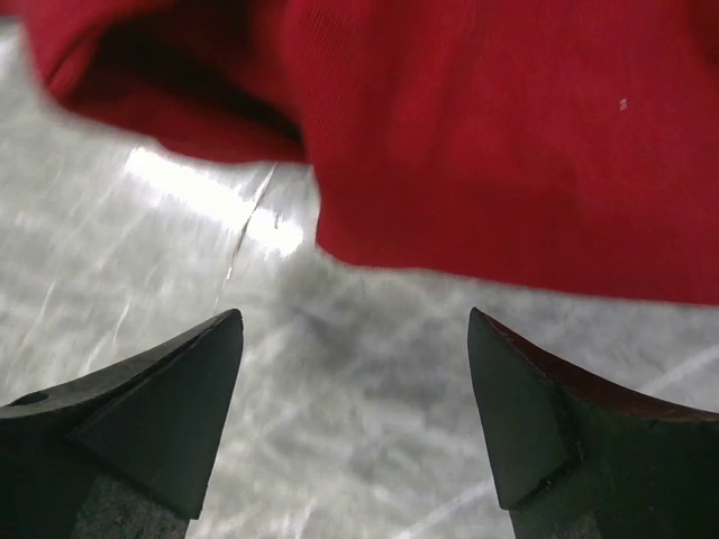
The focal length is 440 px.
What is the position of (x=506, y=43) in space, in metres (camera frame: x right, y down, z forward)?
(0.040, -0.065, 0.127)

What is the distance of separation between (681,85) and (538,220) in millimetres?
56

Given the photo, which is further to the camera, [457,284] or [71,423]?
[457,284]

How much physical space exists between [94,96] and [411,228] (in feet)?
0.312

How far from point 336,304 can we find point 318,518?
0.105 metres

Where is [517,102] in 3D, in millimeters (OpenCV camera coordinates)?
(45, -49, 132)

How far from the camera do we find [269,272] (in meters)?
0.172

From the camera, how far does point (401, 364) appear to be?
176mm

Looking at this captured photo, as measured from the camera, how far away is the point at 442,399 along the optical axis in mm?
178

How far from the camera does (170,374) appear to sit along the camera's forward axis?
0.096m

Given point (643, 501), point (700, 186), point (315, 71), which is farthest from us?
point (700, 186)

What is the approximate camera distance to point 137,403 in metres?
0.083

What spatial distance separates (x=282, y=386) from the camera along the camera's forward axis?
18.5cm

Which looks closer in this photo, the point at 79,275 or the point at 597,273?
the point at 597,273

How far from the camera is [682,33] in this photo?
12.8 centimetres

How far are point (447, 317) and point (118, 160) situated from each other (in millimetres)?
140

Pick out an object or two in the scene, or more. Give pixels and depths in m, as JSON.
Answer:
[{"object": "red t-shirt", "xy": [507, 135], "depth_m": 0.135}]

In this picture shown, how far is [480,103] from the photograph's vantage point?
0.131 m
